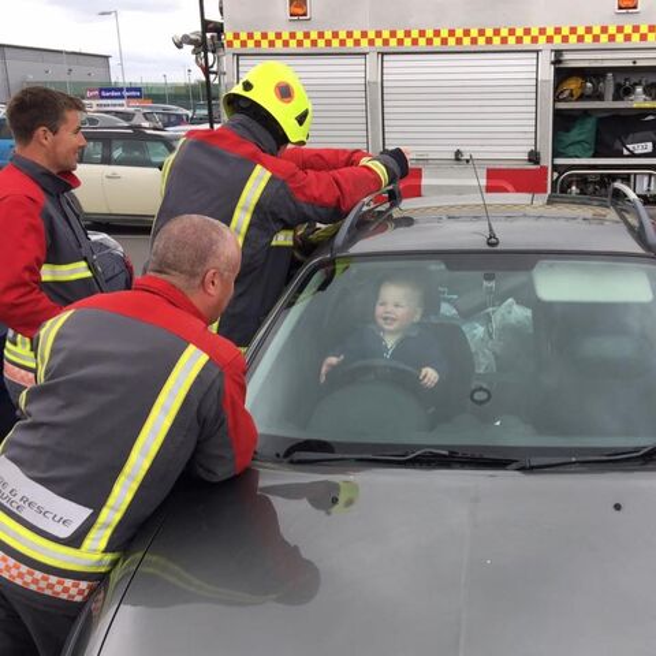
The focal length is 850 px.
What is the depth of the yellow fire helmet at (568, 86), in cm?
625.4
